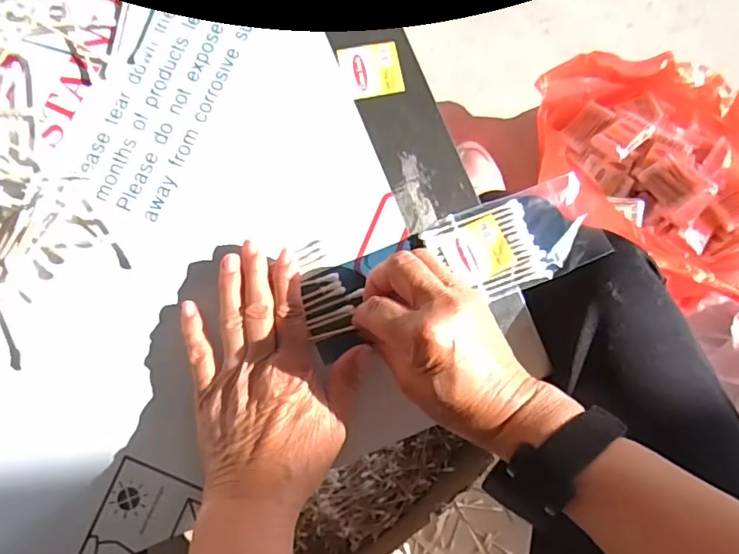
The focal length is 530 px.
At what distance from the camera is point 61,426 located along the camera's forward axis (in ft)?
1.148

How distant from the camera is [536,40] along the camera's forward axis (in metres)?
0.905

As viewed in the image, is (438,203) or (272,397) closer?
(272,397)

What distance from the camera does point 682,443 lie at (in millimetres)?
323

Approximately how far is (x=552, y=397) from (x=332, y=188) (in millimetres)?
202

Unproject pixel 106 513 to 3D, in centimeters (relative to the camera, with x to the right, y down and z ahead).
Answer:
(-16.9, 15.2, 34.4)

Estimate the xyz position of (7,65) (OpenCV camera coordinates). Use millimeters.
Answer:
(-254, -148, 374)

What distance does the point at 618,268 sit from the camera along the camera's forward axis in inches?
14.07

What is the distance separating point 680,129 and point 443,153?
1.905 ft

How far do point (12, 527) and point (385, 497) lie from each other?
454mm

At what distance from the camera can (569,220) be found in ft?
1.254

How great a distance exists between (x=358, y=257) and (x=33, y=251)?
0.714 feet

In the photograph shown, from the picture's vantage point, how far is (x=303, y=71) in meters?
0.394

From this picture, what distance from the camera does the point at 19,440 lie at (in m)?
0.348

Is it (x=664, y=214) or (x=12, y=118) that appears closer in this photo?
(x=12, y=118)

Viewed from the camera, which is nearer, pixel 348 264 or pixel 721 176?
pixel 348 264

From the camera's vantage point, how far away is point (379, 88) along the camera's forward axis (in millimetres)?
392

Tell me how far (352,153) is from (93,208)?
0.604ft

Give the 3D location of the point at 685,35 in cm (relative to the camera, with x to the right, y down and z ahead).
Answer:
(53.3, -40.6, 90.2)

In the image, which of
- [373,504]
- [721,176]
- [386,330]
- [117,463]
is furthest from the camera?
[721,176]

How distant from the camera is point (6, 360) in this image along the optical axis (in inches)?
13.81

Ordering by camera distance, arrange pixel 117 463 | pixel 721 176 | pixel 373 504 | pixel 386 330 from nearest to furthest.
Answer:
pixel 386 330
pixel 117 463
pixel 373 504
pixel 721 176

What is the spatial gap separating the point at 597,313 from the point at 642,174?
0.504 metres
